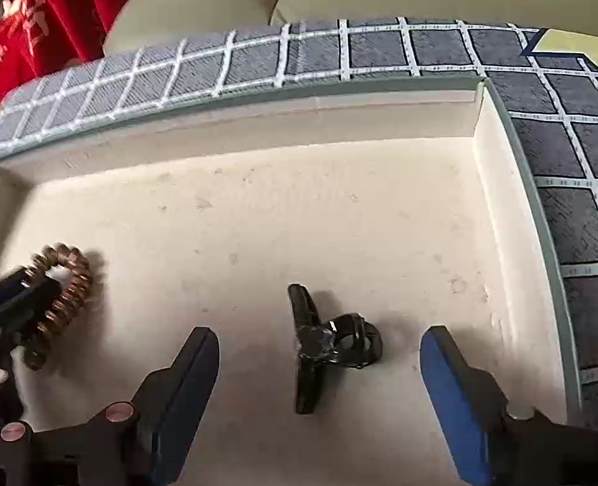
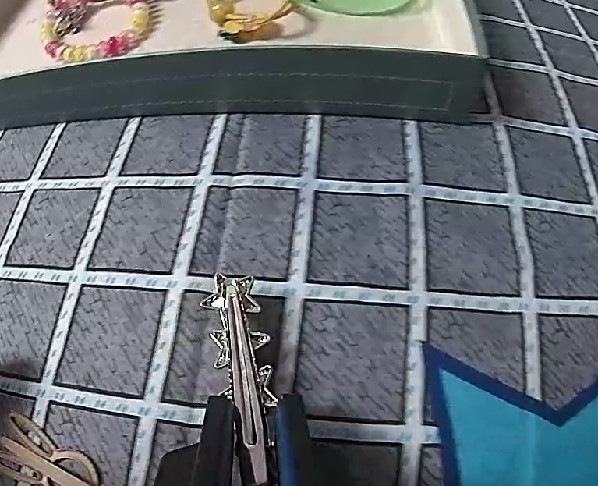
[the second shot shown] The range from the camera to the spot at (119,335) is 146 mm.
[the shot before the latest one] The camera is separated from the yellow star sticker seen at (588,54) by 182 mm.
